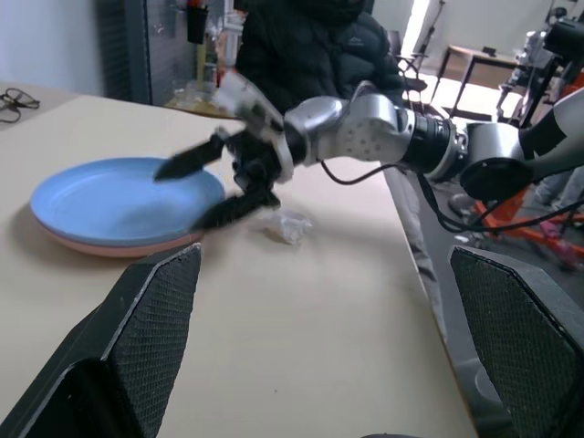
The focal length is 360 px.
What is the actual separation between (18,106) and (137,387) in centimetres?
76.0

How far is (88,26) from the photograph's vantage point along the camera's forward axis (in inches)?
40.47

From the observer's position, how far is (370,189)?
1.797 feet

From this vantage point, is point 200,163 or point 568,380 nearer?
point 568,380

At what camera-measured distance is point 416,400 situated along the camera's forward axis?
0.264 metres

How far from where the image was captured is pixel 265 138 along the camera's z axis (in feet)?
1.177

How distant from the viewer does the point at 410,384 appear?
10.81 inches

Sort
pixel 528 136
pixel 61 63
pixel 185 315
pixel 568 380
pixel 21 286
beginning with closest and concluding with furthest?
pixel 568 380 < pixel 185 315 < pixel 21 286 < pixel 528 136 < pixel 61 63

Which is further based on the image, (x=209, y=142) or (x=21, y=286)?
(x=209, y=142)

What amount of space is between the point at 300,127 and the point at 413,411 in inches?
11.10

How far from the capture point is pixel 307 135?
0.386m

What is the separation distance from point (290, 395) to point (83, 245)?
22.1cm

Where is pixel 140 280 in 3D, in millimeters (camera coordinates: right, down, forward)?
(-31, 12, 72)

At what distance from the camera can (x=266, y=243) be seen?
39.6 cm

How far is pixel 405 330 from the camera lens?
12.64 inches

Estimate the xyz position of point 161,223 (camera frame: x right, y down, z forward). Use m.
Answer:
(-0.143, 0.003, 0.385)

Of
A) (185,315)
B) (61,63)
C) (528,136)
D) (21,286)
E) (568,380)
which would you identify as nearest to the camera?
(568,380)

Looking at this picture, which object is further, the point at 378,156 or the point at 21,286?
the point at 378,156

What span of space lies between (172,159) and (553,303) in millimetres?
362

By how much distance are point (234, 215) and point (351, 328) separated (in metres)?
0.149

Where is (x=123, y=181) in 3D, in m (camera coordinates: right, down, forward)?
(-0.213, -0.050, 0.446)

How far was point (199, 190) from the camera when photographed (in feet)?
1.431

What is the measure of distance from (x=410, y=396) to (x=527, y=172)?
0.259 m
